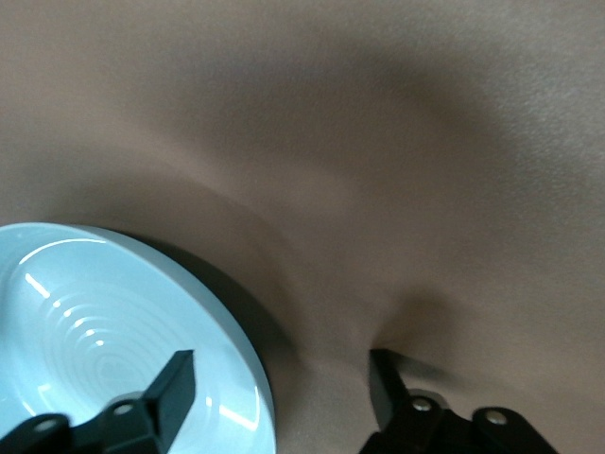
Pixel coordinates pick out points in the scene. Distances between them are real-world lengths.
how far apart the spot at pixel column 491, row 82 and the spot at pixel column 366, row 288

It comes to 0.079 m.

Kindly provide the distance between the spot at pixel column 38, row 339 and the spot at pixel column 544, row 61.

Close to 0.257 m.

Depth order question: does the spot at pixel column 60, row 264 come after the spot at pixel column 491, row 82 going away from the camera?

Yes

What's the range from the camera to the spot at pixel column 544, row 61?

It's roughly 0.101 m from the lens.

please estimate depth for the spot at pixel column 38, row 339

0.198 m from the camera.

